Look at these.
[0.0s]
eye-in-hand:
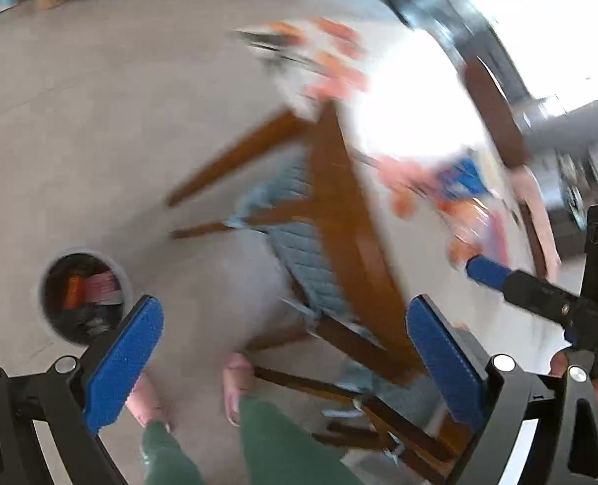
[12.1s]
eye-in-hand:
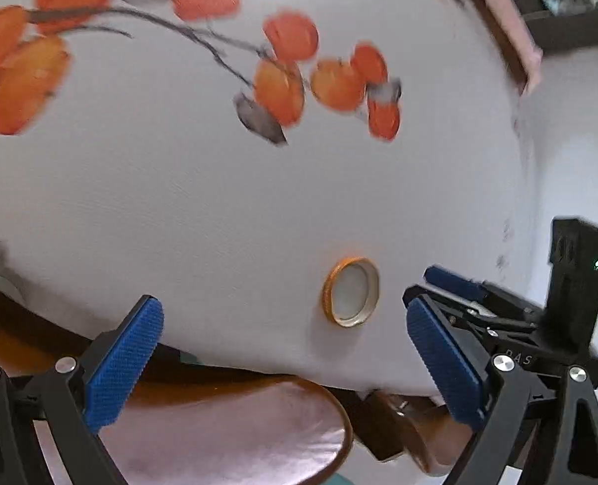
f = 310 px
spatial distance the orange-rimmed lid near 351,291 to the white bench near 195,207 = 135 millimetres
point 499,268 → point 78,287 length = 576 millimetres
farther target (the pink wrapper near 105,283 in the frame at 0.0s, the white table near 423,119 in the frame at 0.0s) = the pink wrapper
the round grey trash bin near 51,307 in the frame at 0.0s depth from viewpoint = 545 millimetres
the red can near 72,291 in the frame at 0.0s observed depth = 594 millimetres
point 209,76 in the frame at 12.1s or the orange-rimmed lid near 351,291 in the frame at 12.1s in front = point 209,76 in the frame at 12.1s
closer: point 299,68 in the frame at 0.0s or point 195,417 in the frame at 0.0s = point 299,68 in the frame at 0.0s
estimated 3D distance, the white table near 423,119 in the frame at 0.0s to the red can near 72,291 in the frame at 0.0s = 873 millimetres
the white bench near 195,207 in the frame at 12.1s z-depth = 160 millimetres
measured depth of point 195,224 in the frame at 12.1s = 160 millimetres
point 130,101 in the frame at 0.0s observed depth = 864 millimetres
